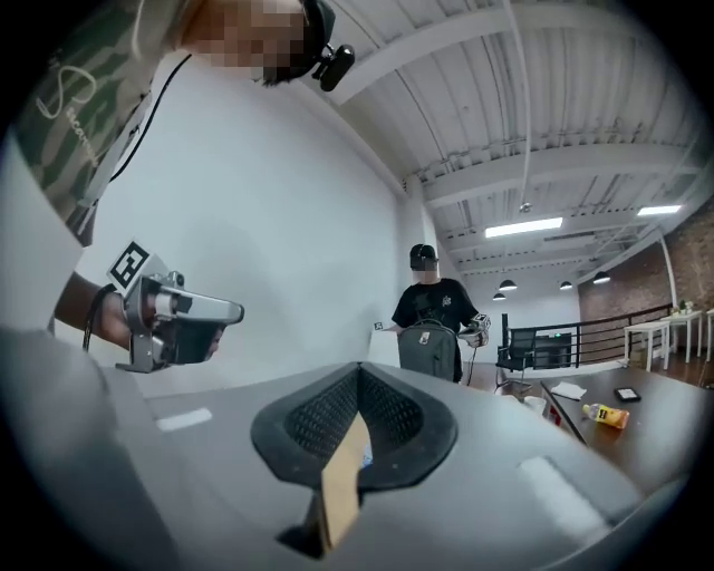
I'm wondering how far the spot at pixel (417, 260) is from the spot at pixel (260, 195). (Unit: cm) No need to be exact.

92 cm

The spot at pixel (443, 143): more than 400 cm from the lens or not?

nope

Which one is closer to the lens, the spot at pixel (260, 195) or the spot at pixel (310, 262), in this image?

the spot at pixel (260, 195)

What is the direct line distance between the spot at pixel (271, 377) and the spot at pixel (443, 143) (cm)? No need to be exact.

247 cm

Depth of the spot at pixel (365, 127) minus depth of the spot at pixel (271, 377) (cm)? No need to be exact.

72 cm

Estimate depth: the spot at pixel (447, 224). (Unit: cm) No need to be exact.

299 cm

